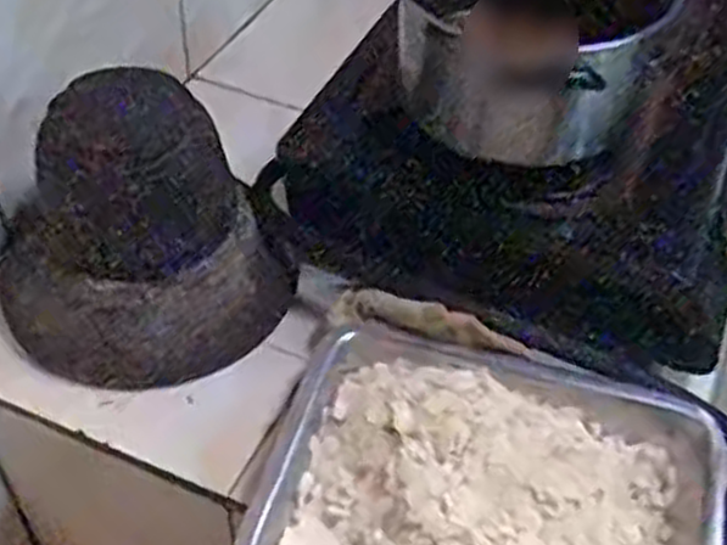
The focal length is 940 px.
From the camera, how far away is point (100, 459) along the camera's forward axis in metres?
0.720

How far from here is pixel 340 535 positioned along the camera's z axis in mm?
629

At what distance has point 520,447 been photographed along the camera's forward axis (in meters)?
0.651

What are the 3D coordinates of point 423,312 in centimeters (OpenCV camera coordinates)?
(4.6, 3.1, 73.1)

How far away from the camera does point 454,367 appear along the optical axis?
71.8 cm

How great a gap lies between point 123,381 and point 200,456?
112 mm

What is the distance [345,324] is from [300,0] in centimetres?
56.4

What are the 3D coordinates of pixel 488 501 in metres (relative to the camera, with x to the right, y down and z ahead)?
(0.083, 0.153, 0.619)

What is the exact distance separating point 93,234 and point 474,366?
31.8 centimetres

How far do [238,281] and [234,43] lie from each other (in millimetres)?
438

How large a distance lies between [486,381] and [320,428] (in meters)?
0.130

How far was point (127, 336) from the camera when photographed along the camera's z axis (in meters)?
0.757

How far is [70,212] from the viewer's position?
2.456 feet

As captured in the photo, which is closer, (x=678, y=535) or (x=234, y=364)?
(x=678, y=535)

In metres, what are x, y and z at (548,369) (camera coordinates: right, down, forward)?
(0.140, 0.074, 0.715)

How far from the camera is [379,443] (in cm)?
65.6

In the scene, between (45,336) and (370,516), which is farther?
(45,336)

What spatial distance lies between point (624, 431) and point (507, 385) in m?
0.094

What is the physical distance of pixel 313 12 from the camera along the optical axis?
1201 mm

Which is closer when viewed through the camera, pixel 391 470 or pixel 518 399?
pixel 391 470

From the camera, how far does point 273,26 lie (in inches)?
44.87
